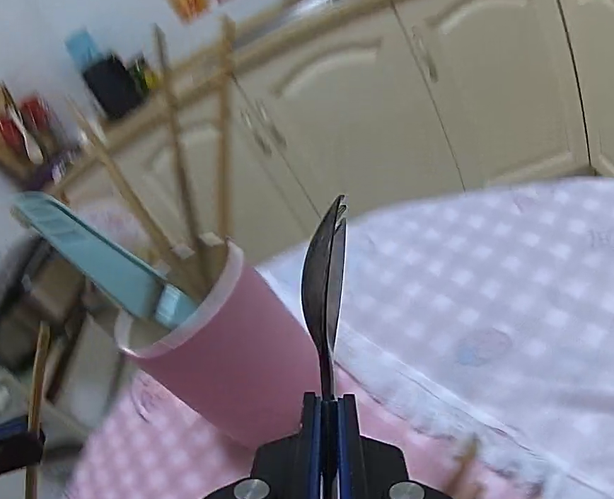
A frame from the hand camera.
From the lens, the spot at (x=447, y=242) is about 30 cm away.
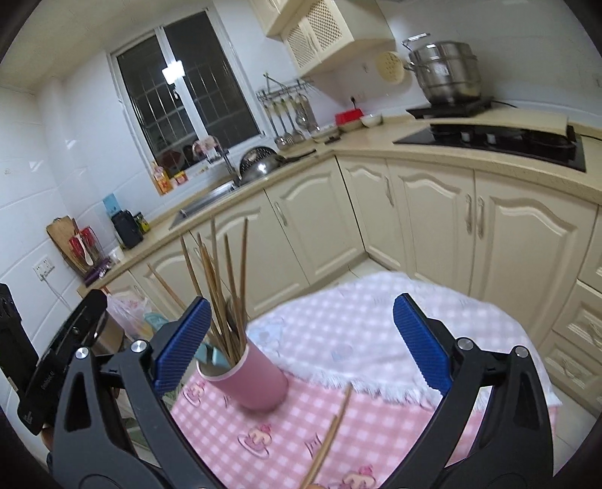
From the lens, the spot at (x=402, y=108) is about 125 cm away.
